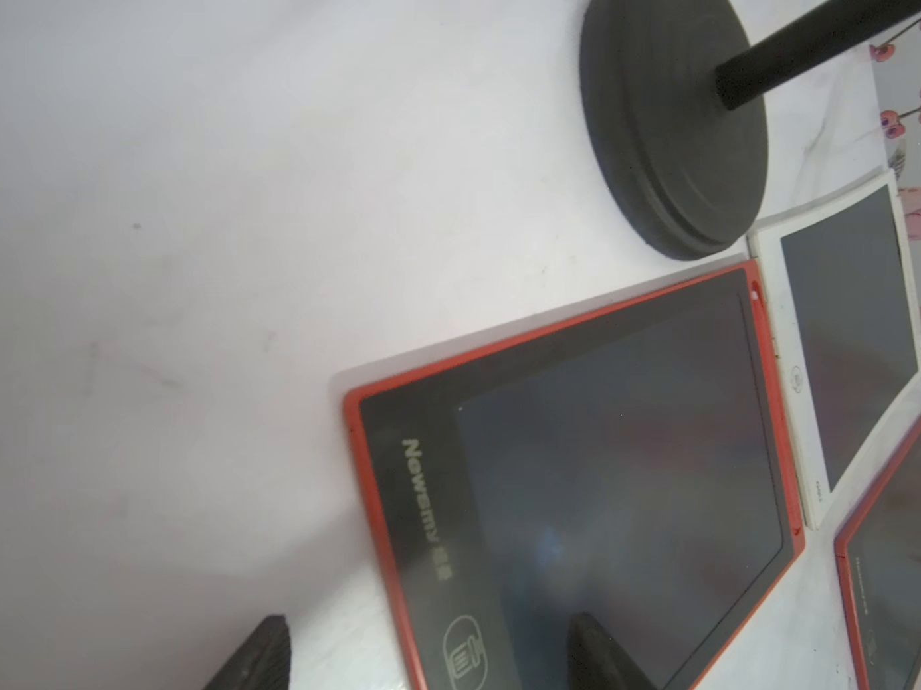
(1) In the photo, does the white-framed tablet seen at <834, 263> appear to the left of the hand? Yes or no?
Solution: No.
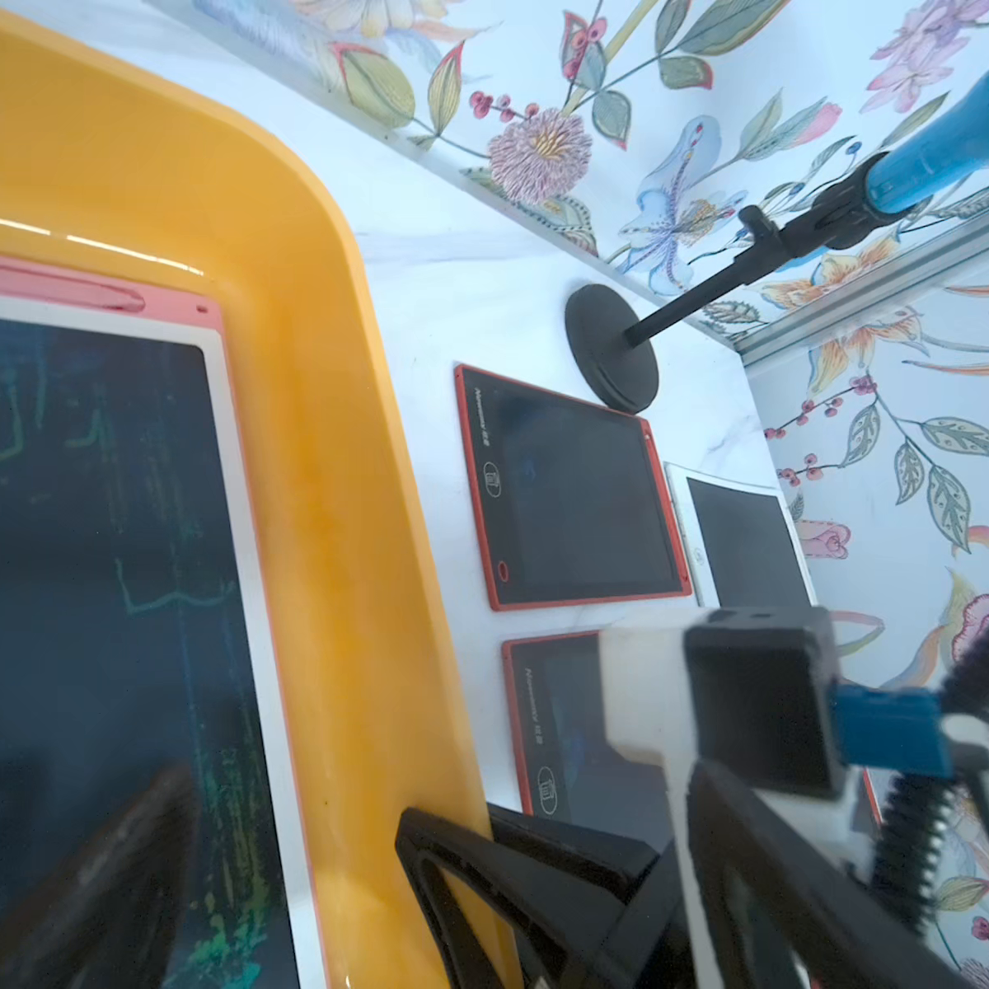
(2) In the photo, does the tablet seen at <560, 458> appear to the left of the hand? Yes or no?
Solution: No.
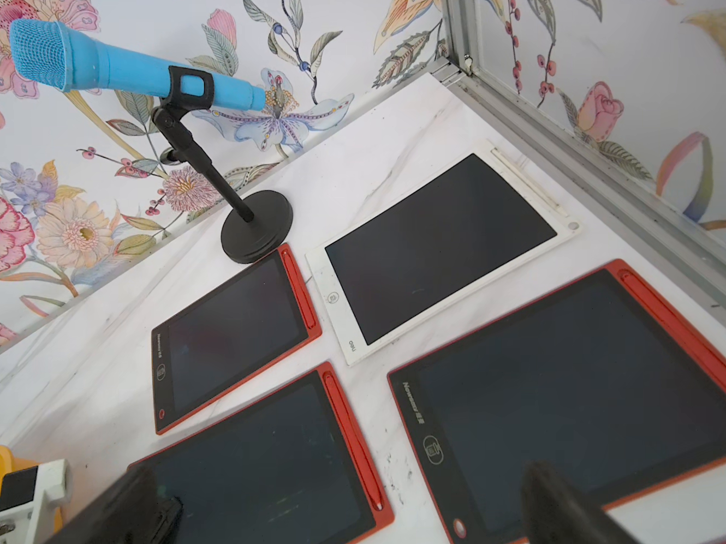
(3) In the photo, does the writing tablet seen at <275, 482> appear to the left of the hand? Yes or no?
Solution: Yes.
